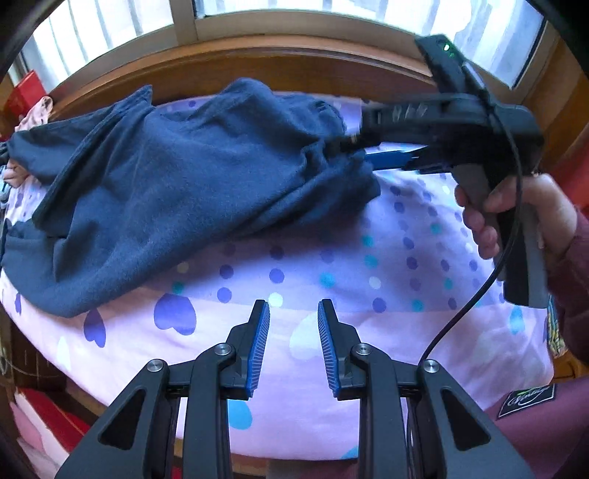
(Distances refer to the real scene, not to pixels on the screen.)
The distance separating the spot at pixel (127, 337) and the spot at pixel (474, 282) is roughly 33.5 centimetres.
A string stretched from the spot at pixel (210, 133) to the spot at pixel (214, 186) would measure 5.9 centimetres.
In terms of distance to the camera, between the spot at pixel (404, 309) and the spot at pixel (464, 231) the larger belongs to the spot at pixel (464, 231).
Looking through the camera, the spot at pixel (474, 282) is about 17.7 centimetres away.
